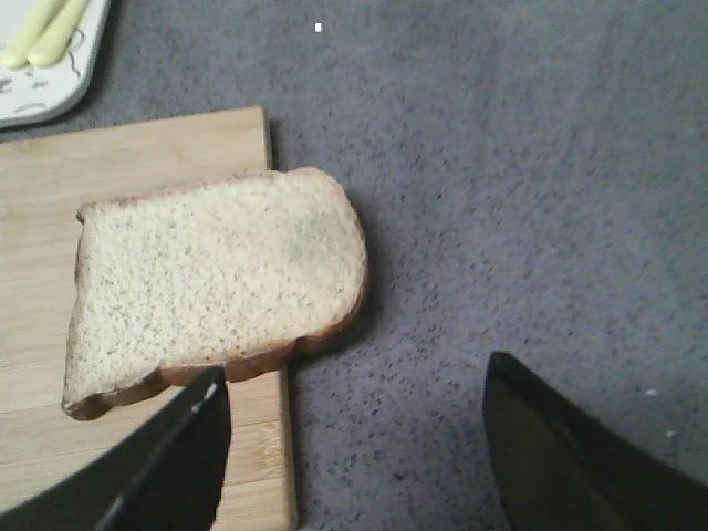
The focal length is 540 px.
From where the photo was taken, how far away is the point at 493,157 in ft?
1.039

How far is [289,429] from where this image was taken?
0.238 m

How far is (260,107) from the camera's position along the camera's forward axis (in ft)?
1.099

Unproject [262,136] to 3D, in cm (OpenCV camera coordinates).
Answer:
(-5.2, -6.8, 32.2)

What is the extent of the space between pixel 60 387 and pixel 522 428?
0.751ft

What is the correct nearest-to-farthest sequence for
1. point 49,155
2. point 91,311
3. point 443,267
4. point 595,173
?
point 91,311, point 443,267, point 595,173, point 49,155

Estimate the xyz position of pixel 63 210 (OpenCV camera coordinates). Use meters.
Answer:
(-0.161, -0.024, 0.308)

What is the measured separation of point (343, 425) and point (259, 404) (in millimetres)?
39

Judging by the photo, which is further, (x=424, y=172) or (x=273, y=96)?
(x=273, y=96)

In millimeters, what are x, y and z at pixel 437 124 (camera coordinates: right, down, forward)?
(53, -79, 335)

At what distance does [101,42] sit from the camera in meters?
0.415

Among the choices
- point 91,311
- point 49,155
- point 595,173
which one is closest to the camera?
point 91,311

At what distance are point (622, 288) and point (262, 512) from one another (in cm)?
19.3

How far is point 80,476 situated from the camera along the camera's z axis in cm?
7.5

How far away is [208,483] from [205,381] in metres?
0.018

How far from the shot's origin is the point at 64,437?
0.781 feet

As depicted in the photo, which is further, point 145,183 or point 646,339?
point 145,183

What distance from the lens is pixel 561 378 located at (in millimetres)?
246

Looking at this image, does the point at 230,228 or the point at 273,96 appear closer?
the point at 230,228

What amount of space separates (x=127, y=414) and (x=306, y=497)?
86 mm

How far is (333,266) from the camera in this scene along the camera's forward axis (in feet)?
0.822

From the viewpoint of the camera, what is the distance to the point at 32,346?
0.264 m
